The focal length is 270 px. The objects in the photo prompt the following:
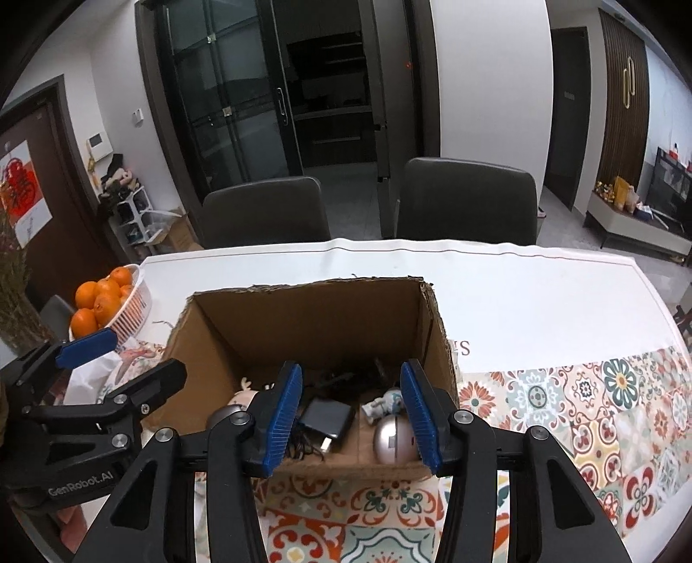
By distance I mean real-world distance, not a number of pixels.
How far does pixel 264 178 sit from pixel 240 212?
3.144ft

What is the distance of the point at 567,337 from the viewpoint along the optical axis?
1.012ft

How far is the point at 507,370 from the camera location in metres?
0.297

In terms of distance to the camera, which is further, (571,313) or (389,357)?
(571,313)

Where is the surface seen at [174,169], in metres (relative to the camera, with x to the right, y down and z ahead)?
(-1.088, -0.798, 1.242)

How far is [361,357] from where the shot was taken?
30.3 centimetres

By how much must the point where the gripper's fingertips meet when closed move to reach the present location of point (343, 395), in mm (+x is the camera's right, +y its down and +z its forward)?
(-9, 76, 166)

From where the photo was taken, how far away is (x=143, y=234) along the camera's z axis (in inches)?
53.75

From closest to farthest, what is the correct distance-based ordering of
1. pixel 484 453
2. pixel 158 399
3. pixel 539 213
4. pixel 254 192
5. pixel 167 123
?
1. pixel 484 453
2. pixel 158 399
3. pixel 254 192
4. pixel 167 123
5. pixel 539 213

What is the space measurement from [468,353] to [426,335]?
146 mm

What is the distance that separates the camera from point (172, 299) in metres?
0.491

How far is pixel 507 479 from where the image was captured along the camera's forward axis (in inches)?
7.92

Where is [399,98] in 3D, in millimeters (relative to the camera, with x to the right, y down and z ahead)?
(256, -1028, 1075)

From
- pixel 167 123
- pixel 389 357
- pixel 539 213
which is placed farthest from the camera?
pixel 539 213

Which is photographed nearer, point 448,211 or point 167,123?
point 448,211

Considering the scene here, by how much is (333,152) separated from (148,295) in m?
2.968

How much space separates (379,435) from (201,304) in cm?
22.3

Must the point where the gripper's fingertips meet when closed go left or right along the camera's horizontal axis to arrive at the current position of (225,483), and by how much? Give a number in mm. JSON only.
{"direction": "left", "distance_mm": 31}

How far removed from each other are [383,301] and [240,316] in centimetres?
14.5

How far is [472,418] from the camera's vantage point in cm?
7.3

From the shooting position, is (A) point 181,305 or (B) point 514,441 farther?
(A) point 181,305

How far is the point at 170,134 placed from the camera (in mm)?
1110

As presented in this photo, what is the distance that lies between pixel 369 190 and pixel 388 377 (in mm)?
2375

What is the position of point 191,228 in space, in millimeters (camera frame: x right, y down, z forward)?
(-1083, -480, 1545)

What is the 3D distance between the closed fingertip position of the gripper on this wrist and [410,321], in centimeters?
13.7

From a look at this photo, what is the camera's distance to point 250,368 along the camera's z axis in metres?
0.332

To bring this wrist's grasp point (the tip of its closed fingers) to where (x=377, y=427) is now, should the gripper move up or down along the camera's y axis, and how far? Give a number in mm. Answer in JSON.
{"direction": "down", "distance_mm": 93}
